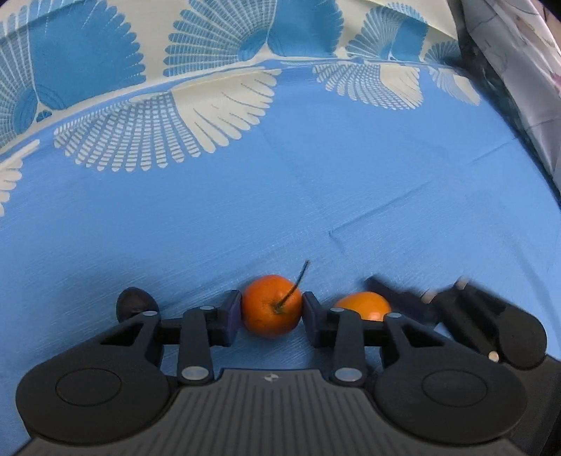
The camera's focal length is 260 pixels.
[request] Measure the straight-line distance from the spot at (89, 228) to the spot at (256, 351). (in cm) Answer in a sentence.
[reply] The actual distance between the spot at (89, 228) and the spot at (256, 351) is close to 15 centimetres.
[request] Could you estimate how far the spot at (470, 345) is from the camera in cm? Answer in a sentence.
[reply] The image puts the spot at (470, 345) at a depth of 11 centimetres.
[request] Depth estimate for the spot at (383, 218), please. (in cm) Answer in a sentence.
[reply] The camera sees the spot at (383, 218) at a depth of 20 centimetres.
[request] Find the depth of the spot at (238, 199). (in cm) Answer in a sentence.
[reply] From where the picture was taken, the spot at (238, 199) is about 19 centimetres away.
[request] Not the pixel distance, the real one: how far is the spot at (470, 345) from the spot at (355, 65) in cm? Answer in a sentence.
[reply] The vector from the spot at (470, 345) to the spot at (355, 65) has a length of 39 centimetres.
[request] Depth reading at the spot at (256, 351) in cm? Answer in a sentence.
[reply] The range from the camera to the spot at (256, 351) is 15 centimetres.
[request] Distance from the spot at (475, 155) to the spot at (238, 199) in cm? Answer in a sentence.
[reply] Between the spot at (238, 199) and the spot at (475, 155), the distance is 35 centimetres.
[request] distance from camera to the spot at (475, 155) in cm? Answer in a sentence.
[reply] In this image, the depth of the spot at (475, 155) is roughly 28 centimetres.
